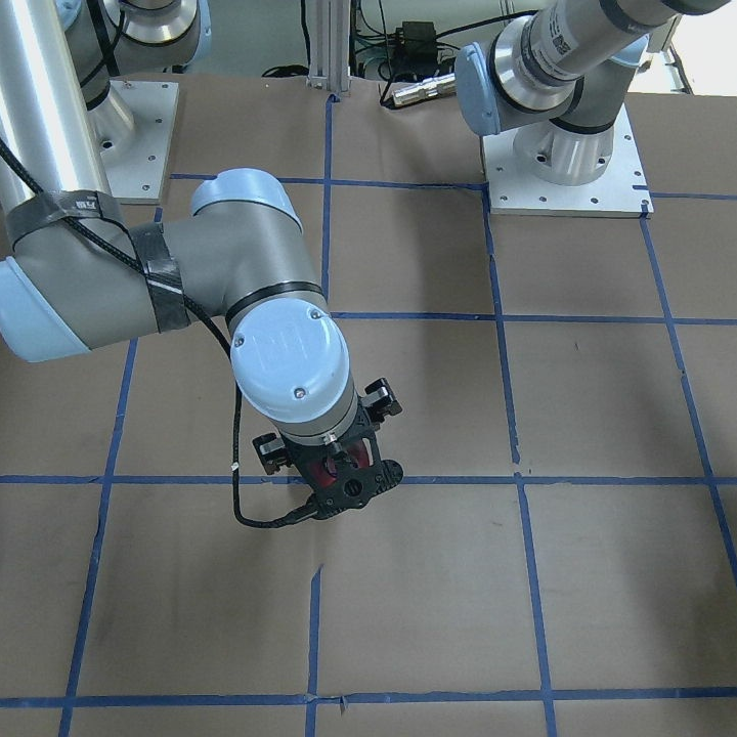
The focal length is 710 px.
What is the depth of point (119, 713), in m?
0.716
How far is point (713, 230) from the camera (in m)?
1.084
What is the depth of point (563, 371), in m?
0.947
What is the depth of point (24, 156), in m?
0.491
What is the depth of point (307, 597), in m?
0.785
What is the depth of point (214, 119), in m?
1.153
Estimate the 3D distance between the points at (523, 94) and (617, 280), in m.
0.307
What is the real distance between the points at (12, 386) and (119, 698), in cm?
41.1
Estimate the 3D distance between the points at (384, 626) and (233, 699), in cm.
17.1
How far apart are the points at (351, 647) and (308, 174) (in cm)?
68.9
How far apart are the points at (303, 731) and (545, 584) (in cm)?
30.2
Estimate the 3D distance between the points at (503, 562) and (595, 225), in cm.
54.7
